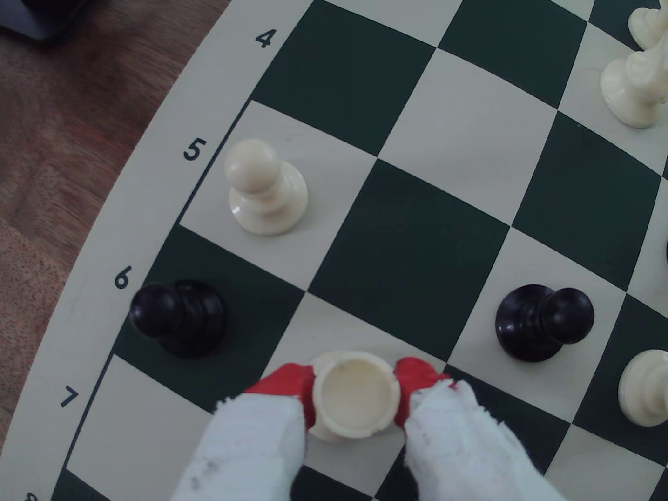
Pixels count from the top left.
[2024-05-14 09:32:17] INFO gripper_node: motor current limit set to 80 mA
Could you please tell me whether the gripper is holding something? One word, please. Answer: Yes
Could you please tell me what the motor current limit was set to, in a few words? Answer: 80 mA
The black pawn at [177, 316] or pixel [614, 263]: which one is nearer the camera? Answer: black pawn at [177, 316]
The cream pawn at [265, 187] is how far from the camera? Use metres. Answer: 0.116
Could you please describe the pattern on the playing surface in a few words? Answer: Dark green and cream checks
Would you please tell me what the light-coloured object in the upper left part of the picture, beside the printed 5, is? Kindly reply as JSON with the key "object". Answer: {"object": "white chess pawn"}
